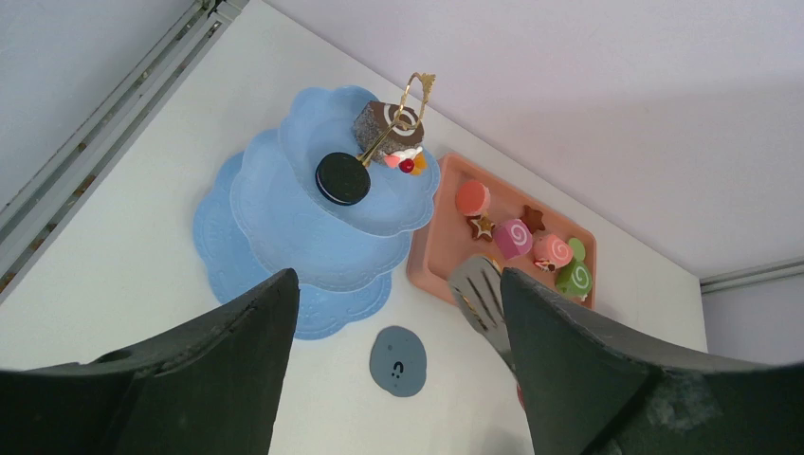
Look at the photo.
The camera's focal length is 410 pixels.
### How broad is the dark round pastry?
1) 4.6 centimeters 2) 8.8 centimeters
1)

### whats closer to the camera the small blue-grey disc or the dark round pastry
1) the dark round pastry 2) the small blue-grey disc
1)

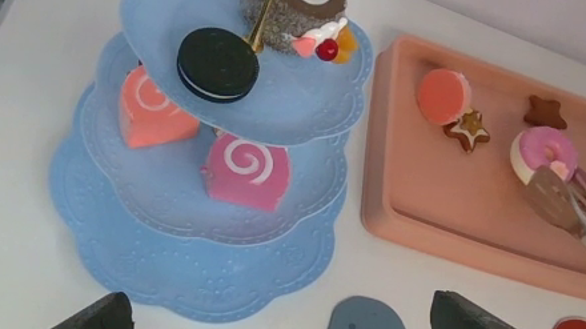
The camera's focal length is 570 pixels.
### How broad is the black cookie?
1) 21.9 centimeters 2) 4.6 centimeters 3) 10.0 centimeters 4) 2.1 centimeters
2)

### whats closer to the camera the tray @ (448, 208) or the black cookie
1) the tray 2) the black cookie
2)

